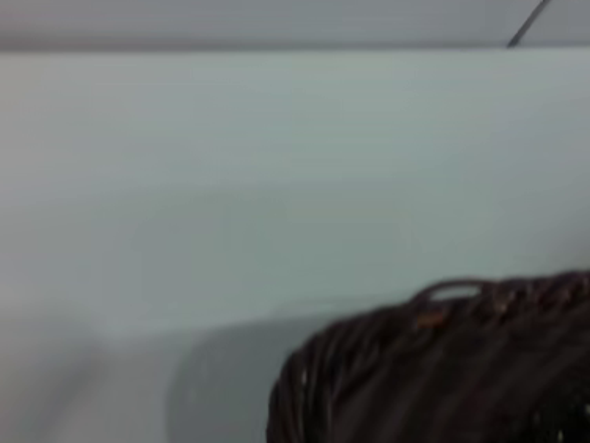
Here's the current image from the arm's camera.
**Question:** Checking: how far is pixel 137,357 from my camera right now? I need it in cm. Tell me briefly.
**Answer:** About 42.6 cm.

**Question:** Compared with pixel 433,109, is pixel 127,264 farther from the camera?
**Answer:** No

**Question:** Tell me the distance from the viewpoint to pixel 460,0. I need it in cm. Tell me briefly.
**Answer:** 50.7 cm or so.

